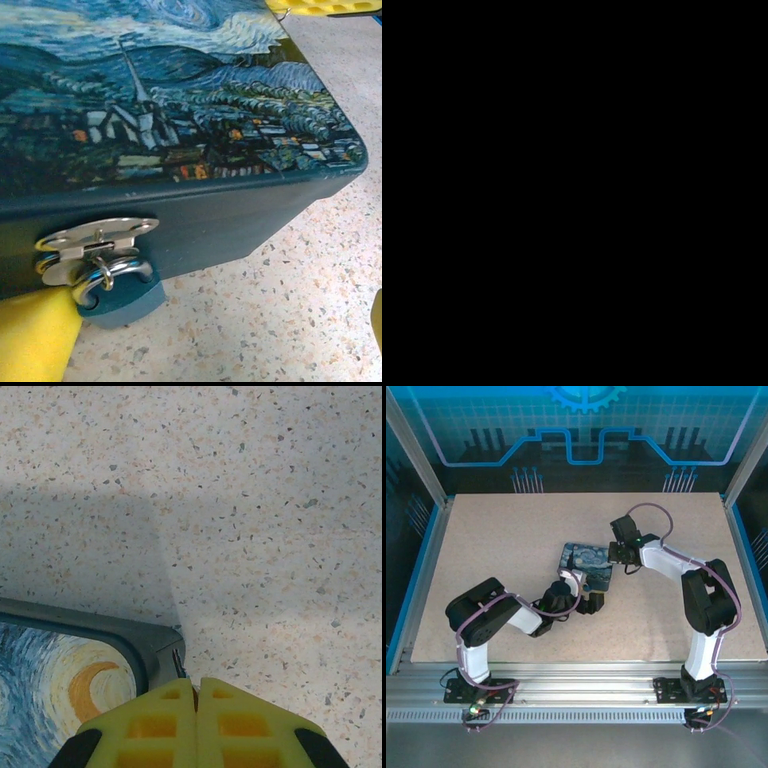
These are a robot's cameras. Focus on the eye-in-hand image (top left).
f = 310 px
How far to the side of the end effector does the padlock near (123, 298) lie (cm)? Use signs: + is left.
3.0

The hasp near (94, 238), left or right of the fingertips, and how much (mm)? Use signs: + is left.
27

